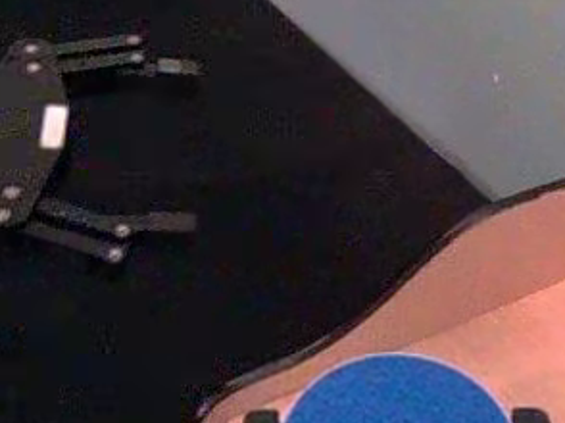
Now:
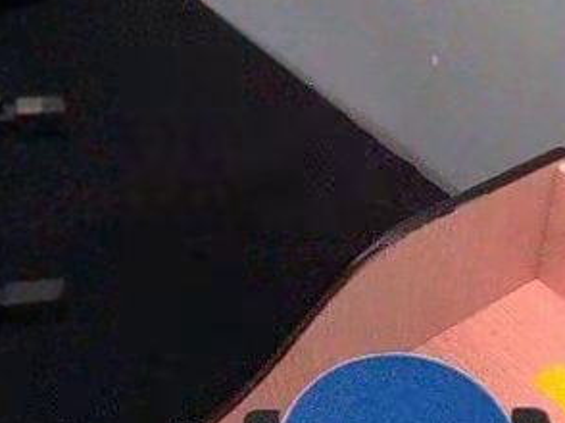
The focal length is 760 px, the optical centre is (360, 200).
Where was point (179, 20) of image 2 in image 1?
[245, 13]
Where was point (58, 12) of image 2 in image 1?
out of view
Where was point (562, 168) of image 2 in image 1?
out of view
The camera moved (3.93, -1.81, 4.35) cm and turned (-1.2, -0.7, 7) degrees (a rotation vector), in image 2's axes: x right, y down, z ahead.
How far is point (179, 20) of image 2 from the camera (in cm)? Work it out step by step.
Same point in image 1: (245, 13)
Lens distortion: small
Corrected for the turn = (245, 13) rotated by (1.2, 0.7, -7) degrees = (231, 11)
Shift in x = 231 - 179 = 52 px
Pixels from centre = 231 - 360 = -129 px
Depth = (focal length * move right - pixels from centre * move ahead) / shift = (760 * 3.93 - (-129) * 4.35) / 52 = (2986.8 - (-561.15)) / 52 = 3547.95 / 52 = 68.2 cm
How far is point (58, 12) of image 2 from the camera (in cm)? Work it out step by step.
Same point in image 1: out of view, so can't triangulate
Depth by eye ≈ 69.5 cm
